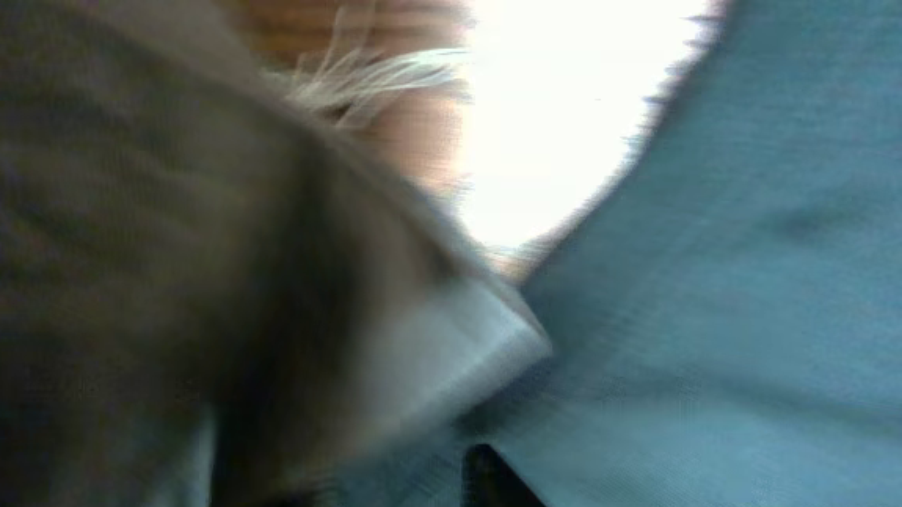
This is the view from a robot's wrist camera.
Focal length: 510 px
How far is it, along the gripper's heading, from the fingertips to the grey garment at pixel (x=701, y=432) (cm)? 1.2
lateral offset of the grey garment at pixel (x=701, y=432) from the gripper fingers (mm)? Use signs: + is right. 64
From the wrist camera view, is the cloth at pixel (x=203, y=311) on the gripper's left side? Yep.
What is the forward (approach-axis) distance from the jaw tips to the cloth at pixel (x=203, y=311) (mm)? 10
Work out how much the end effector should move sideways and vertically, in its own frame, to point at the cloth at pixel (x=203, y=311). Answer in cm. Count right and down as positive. (-3.5, -2.7)
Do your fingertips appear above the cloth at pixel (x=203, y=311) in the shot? Nope.
